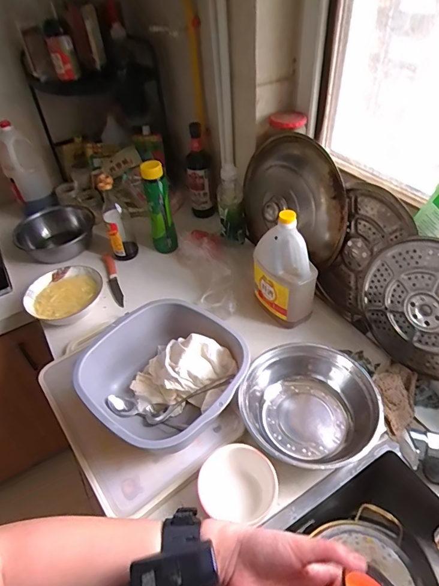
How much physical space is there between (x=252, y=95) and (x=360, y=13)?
25.8 cm

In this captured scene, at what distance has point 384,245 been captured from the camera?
71.0 centimetres

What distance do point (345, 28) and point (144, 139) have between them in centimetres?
66.6

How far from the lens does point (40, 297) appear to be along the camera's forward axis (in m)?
0.856

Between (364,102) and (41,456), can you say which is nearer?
(364,102)

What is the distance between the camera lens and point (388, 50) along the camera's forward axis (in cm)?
66.1

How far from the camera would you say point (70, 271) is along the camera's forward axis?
2.980ft

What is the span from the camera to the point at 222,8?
85.0 cm

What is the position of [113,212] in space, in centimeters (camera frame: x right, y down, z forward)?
(-26.5, -20.0, 96.1)

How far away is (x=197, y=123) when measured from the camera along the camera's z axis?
1.052m

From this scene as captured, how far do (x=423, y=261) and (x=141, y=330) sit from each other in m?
0.513

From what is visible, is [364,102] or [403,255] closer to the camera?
[403,255]

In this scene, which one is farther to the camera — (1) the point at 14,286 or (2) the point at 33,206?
(2) the point at 33,206

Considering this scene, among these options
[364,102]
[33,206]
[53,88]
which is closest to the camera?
[364,102]

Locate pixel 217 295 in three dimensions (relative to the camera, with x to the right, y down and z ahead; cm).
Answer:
(-0.5, 0.5, 90.0)

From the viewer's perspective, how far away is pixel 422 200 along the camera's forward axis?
28.84 inches

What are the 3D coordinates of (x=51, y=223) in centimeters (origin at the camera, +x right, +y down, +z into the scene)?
(-46.5, -19.4, 106.6)

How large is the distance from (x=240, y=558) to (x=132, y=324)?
17.72 inches

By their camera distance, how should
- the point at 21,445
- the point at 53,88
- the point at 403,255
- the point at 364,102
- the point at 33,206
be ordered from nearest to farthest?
the point at 403,255 → the point at 364,102 → the point at 53,88 → the point at 33,206 → the point at 21,445

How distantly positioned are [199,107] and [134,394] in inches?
32.68

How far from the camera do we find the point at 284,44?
0.836 m

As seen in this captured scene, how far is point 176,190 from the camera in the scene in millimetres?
1274

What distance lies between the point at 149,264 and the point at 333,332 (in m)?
0.499
